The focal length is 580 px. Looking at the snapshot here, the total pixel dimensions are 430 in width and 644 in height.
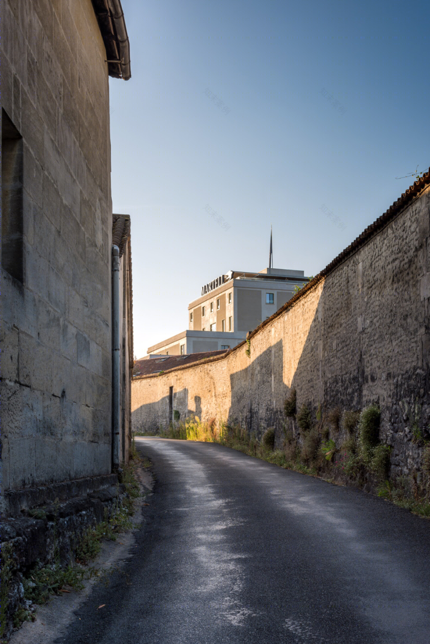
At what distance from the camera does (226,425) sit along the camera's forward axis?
2578cm

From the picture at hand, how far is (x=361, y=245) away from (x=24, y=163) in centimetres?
819

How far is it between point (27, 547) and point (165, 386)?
31.3 m

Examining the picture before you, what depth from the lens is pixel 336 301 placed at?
13.2 metres

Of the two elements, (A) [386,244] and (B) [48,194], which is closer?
(B) [48,194]

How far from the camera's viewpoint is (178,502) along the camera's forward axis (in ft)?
31.0

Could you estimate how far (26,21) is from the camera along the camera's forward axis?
4.86 m

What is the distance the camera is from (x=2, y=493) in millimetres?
4090

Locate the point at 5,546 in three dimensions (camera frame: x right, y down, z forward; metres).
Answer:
(-1.36, 1.45, 3.74)

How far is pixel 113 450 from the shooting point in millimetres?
8758

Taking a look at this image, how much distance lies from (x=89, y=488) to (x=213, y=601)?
2814 millimetres

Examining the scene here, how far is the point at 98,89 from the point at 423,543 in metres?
7.33

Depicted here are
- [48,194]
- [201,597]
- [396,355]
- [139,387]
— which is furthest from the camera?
[139,387]

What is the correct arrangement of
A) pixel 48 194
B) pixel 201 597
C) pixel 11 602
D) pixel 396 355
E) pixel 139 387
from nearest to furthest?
pixel 11 602 < pixel 201 597 < pixel 48 194 < pixel 396 355 < pixel 139 387

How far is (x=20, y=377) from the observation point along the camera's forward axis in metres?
4.60

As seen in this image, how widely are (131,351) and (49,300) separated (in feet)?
59.9

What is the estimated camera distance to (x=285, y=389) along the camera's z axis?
58.3ft

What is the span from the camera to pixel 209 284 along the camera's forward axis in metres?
72.7

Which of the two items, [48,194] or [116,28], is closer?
[48,194]

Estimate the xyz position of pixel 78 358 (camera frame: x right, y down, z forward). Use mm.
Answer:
(-1577, 426, 6660)

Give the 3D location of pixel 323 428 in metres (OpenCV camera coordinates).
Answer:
(2.54, 2.50, 13.48)

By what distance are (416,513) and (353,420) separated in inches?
140

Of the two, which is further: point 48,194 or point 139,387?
point 139,387
